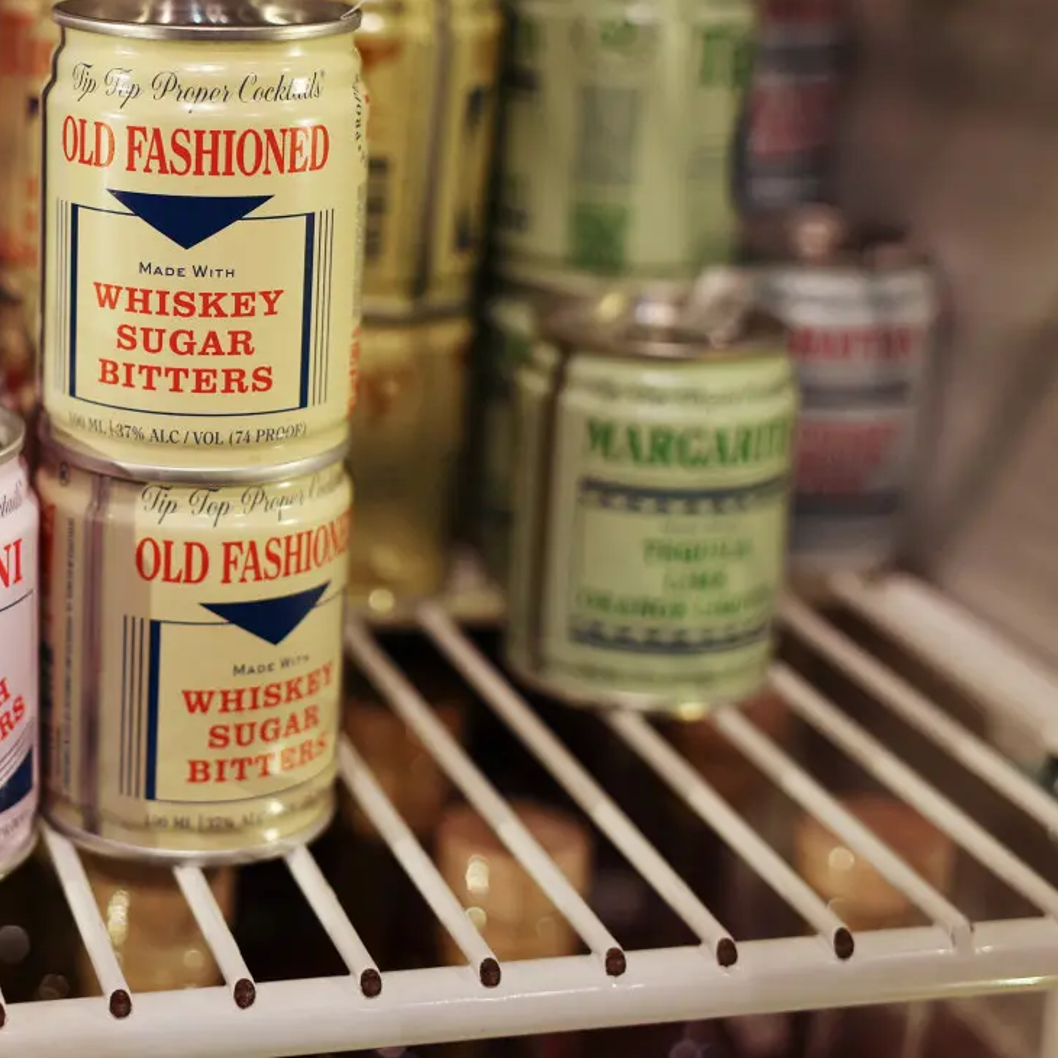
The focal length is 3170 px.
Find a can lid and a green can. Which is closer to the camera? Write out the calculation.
Can lid: at (207, 18), depth ≈ 52.8 cm
Green can: at (650, 506), depth ≈ 59.0 cm
Compare the depths: 52.8 < 59.0
Closer: can lid
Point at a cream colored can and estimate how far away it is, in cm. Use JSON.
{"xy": [202, 229], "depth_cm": 50.9}
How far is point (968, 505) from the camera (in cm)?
66.5
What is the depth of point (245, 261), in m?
0.511
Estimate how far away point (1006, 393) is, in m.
0.652
